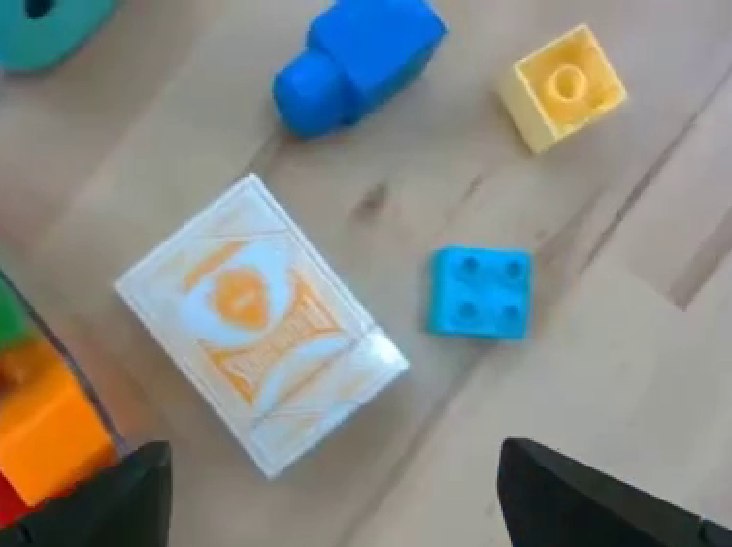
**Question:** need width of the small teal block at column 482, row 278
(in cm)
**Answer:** ~3.6 cm

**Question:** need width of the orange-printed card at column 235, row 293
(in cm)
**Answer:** ~6.4 cm

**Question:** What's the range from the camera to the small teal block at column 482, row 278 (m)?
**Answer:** ~0.229 m

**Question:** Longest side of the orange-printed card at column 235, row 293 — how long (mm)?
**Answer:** ~89 mm

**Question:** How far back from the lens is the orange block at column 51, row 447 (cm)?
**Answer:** ~17.6 cm

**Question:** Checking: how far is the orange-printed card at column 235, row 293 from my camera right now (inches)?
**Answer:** ~8.9 in

